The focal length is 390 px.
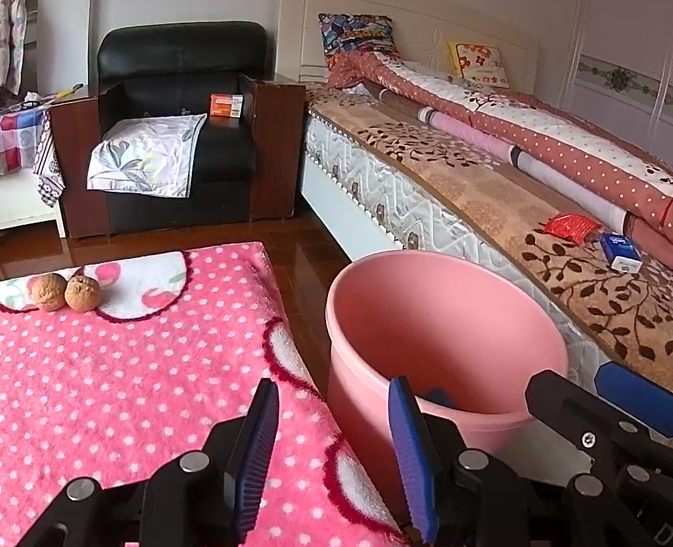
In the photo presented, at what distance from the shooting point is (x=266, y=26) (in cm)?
167.6

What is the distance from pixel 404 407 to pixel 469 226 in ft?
2.106

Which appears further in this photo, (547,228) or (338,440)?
(547,228)

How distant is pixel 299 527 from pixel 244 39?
189.5 centimetres

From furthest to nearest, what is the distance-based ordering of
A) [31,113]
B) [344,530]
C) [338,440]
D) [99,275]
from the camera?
[31,113] > [99,275] > [338,440] > [344,530]

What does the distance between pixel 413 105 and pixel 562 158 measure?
0.661m

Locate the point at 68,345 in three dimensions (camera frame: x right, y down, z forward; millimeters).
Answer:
(-232, 60, 275)

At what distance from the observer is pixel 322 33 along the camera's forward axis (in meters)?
1.665

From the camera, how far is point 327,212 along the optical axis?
51.89 inches

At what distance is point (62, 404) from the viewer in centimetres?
22.9

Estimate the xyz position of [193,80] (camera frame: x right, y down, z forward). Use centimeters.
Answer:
(-63.5, -87.1, 150.9)

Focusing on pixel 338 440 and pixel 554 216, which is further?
pixel 554 216

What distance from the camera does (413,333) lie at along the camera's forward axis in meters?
0.458

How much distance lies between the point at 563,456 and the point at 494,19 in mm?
2470

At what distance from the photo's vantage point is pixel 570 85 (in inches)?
96.55

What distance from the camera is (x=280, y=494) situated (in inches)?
8.20

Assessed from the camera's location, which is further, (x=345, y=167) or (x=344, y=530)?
(x=345, y=167)

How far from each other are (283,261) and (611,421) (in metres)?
1.262

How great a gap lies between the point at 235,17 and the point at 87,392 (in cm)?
195.4

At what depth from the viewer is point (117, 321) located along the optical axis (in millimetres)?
311

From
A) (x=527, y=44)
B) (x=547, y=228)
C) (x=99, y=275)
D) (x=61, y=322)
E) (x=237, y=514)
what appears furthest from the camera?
(x=527, y=44)

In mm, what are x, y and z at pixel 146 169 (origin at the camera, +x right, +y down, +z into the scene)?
(-638, -355, 1174)

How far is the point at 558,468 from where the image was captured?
1.608ft
